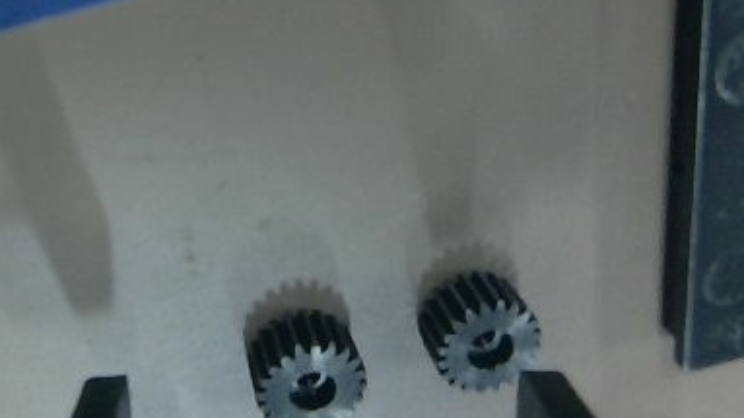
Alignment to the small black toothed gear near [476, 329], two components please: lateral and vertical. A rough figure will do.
Right by 3 cm / up by 1 cm.
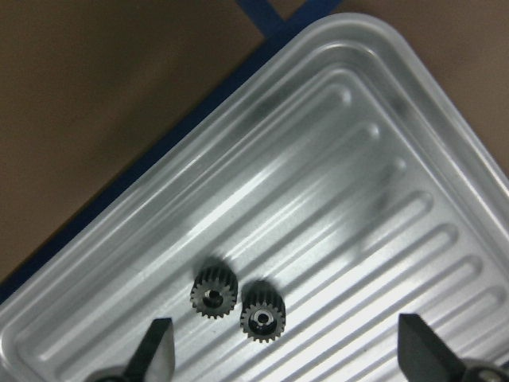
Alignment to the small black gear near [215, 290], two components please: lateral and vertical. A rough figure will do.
Left by 3 cm / up by 1 cm.
